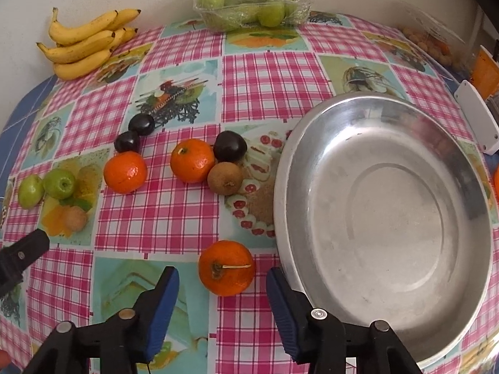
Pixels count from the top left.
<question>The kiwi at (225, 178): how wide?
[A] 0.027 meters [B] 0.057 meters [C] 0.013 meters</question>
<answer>[A]</answer>
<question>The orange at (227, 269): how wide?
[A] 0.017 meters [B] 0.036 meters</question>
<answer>[B]</answer>
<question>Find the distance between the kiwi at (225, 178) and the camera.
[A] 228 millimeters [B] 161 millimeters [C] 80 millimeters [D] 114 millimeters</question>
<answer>[B]</answer>
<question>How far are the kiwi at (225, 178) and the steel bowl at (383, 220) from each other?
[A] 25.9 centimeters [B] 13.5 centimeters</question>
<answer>[B]</answer>
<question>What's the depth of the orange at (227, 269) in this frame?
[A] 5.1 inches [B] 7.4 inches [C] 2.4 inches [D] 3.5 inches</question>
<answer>[A]</answer>
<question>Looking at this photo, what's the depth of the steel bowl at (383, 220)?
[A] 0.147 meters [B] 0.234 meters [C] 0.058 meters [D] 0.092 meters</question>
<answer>[A]</answer>
